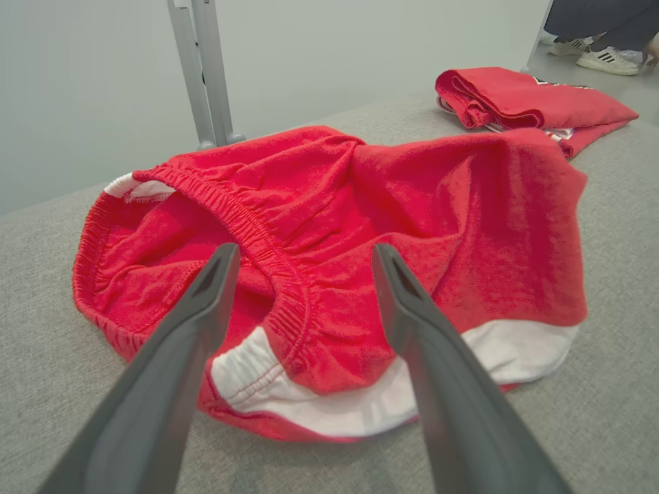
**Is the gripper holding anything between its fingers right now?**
No, the fingers are open and nothing is gripped between them.

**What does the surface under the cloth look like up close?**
It is grey with a fine, speckled texture.

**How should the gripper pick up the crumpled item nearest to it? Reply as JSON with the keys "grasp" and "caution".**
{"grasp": "Pinch a raised fold or the gathered edge between the two fingers and lift slowly.", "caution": "The cloth is soft and will sag, so avoid dragging it or pressing the fingers hard into the surface below."}

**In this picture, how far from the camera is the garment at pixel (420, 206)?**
The garment at pixel (420, 206) is at a depth of 17.4 cm.

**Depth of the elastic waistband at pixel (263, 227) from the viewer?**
The z-distance from the camera to the elastic waistband at pixel (263, 227) is 18.8 cm.

